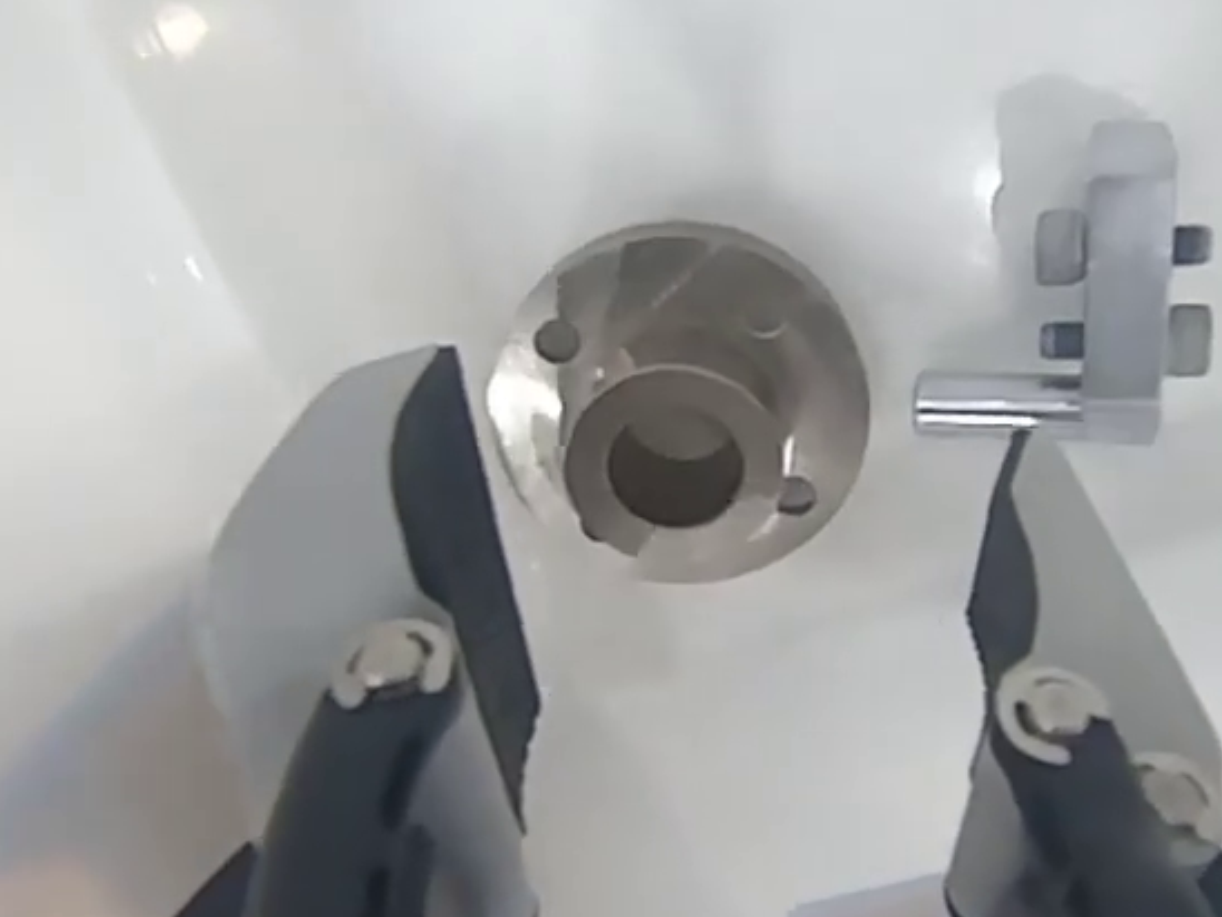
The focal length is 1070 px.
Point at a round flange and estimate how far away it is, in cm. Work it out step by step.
Position in the image: (676, 400)
Opposite edges: (523, 304), (847, 491)
Span in pixels = sqrt((847 - 523)^2 + (491 - 304)^2) = 374 px
True span: about 5.4 cm
Depth = focal length * true span / span in pixels = 1070 * 5.4 / 374 = 15.4 cm
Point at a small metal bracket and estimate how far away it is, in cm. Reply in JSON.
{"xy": [1122, 246], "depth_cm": 14.4}
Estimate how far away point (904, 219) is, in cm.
15.2
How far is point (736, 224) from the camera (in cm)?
15.3
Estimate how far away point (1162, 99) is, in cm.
14.4
